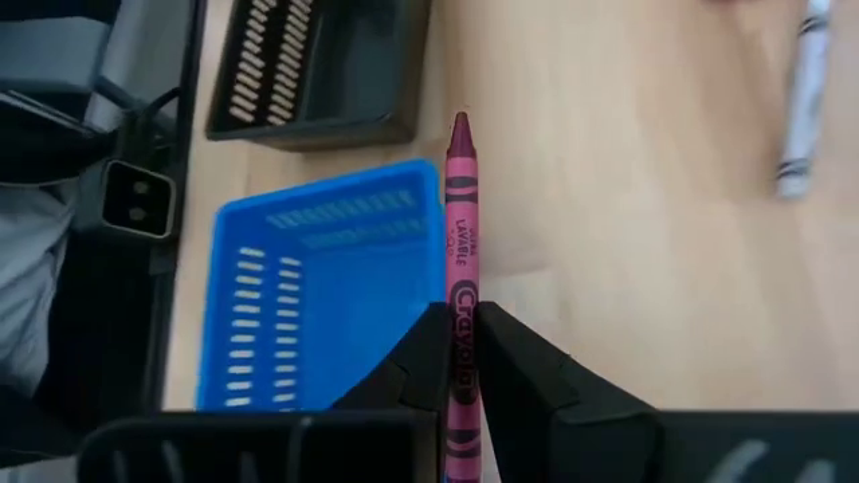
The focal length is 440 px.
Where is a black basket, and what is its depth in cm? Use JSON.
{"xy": [317, 89], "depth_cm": 27.4}
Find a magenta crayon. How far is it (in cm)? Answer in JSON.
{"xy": [461, 169], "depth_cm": 10.1}
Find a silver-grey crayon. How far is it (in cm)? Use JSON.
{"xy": [810, 75], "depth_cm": 16.5}
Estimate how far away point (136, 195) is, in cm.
27.6
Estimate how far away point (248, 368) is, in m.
0.204
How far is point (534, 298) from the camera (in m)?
0.193
